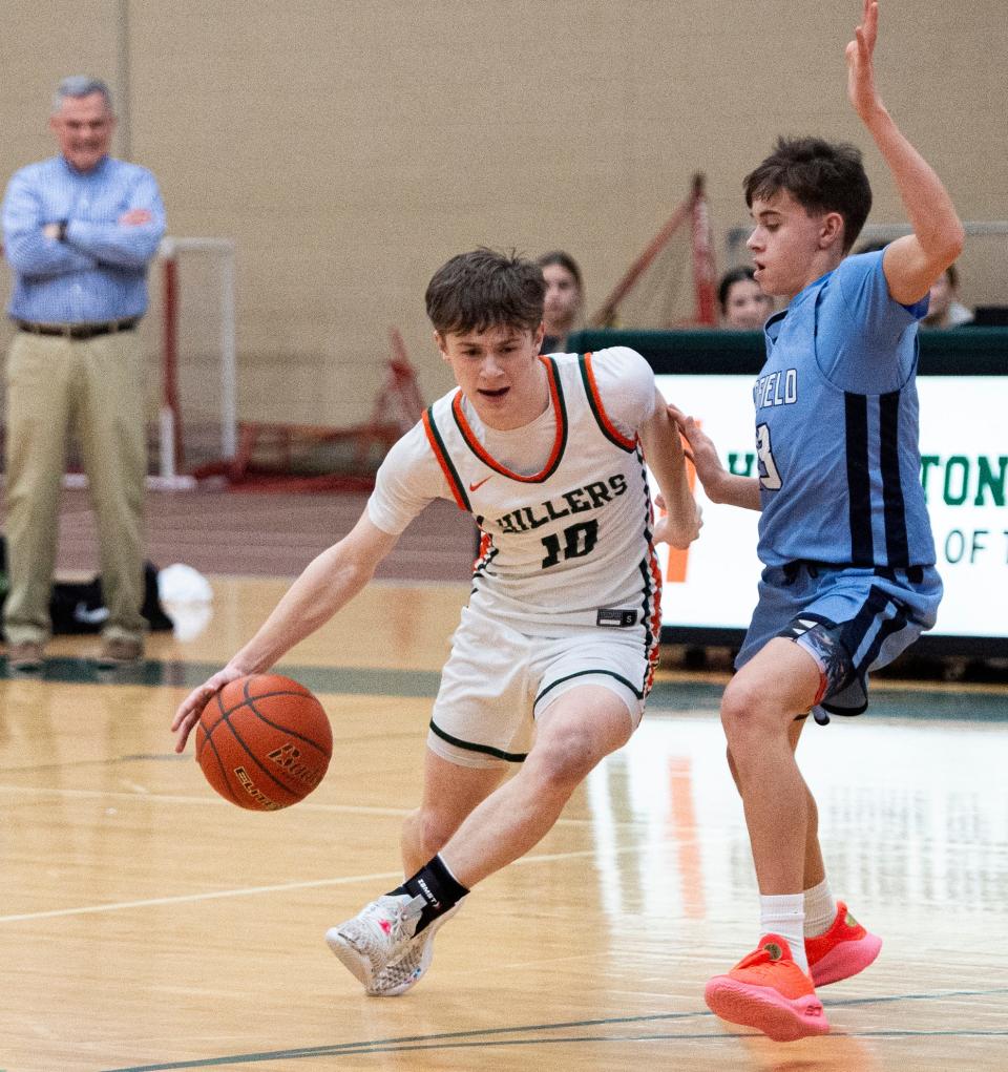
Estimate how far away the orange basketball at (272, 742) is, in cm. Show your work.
Edge pixels: (195, 742), (333, 742)
True size ≈ 28.1 cm
Size in pixels = 333 − 195 = 138 px
Focal length ≈ 4350 px
Distance = focal length × true size ÷ size in pixels = 4350 × 28.1 ÷ 138 = 885.8 cm
